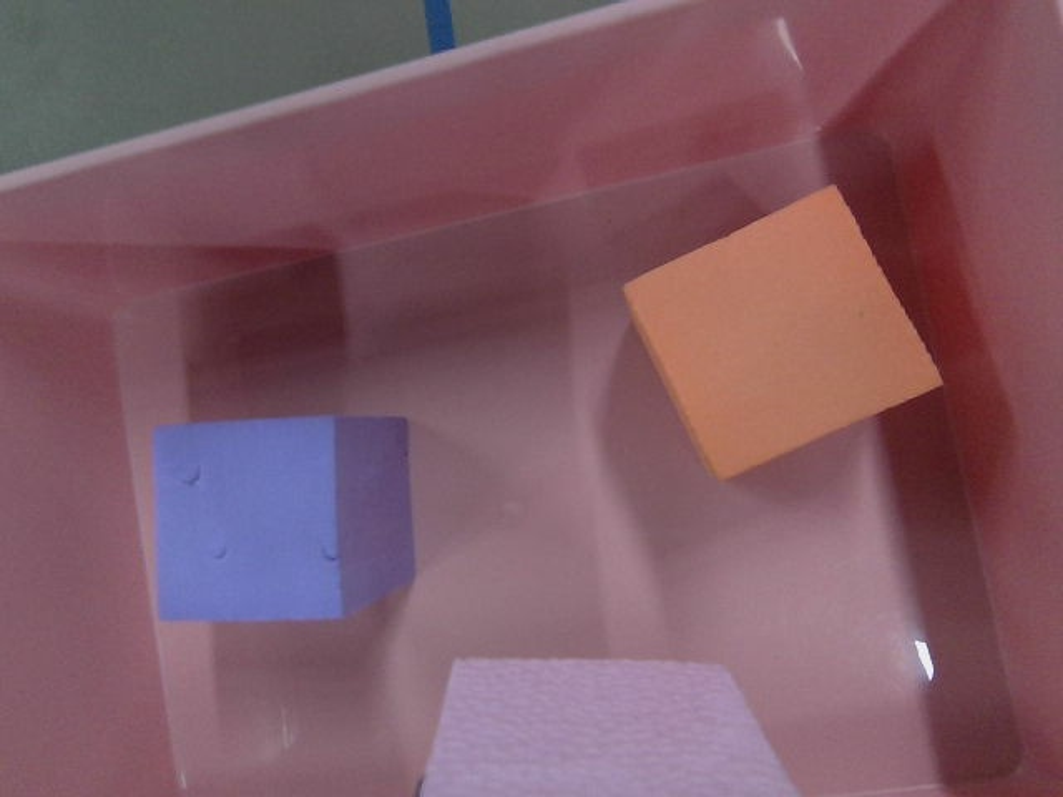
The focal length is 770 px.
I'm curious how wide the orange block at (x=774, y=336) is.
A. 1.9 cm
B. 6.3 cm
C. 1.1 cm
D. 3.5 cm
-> B.
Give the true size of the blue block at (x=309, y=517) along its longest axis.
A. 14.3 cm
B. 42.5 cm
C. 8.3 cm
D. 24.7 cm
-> C.
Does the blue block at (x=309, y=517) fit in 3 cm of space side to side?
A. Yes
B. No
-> B.
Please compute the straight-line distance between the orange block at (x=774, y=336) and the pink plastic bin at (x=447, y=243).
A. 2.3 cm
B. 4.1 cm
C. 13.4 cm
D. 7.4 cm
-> C.
